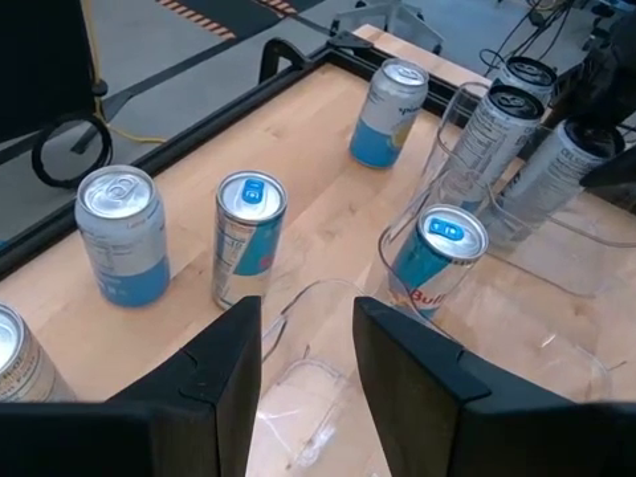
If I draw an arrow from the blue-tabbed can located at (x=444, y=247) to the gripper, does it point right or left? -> left
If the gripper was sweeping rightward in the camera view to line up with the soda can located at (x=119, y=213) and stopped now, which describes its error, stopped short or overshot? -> overshot
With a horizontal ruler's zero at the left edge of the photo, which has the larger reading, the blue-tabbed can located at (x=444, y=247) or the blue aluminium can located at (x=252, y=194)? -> the blue-tabbed can
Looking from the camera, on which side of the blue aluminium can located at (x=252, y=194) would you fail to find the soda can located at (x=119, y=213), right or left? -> right
